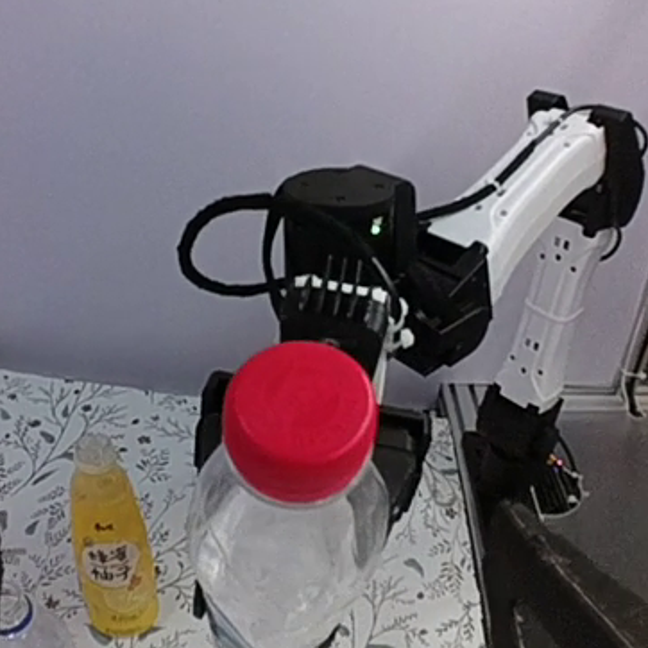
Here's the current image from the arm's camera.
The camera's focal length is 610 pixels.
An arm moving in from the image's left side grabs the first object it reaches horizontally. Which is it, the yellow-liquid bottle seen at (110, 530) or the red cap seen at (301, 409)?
the yellow-liquid bottle

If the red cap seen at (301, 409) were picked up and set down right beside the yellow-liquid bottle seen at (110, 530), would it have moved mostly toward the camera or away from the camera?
away from the camera

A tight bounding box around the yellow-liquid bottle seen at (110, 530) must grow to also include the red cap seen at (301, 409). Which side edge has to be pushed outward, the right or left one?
right

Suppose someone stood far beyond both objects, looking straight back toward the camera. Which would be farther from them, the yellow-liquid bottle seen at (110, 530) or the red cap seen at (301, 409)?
the red cap

